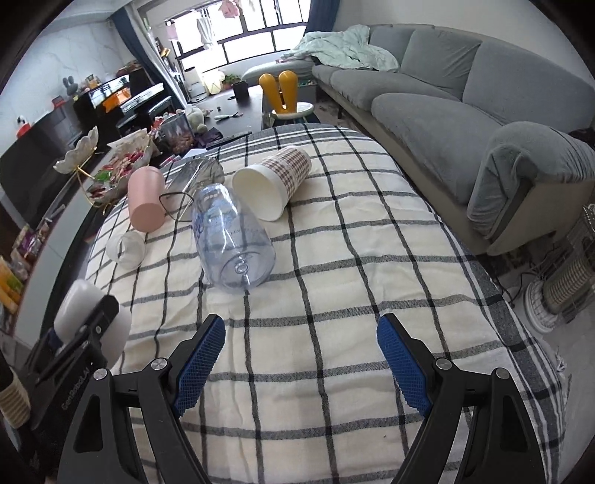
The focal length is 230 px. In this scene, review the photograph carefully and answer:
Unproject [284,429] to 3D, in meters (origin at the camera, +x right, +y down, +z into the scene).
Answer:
(-0.013, 0.138, 0.144)

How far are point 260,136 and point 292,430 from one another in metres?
0.49

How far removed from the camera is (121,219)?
0.36 m

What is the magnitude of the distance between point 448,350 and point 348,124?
170.2 centimetres

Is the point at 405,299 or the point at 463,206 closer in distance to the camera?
the point at 405,299

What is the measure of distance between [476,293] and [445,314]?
0.05 m

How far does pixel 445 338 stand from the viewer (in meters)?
0.16

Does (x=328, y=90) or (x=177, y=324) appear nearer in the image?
(x=177, y=324)

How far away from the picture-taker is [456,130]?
51.9cm

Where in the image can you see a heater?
[566,275]

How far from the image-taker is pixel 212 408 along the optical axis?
15.9cm

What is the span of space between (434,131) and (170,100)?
10.396 feet

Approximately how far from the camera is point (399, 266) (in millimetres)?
215

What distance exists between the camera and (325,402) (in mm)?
155

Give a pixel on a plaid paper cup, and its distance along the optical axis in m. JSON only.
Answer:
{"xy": [275, 178], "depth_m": 0.235}

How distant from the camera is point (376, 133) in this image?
984 mm

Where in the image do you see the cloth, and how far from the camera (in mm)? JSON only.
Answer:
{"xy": [334, 260], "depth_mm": 231}

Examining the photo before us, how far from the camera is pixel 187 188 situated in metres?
0.26

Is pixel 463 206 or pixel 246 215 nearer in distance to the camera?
pixel 246 215

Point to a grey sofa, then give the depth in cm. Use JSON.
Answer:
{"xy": [446, 96], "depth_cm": 84.8}

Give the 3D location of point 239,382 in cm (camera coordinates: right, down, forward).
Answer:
(-5.3, 10.9, 17.2)
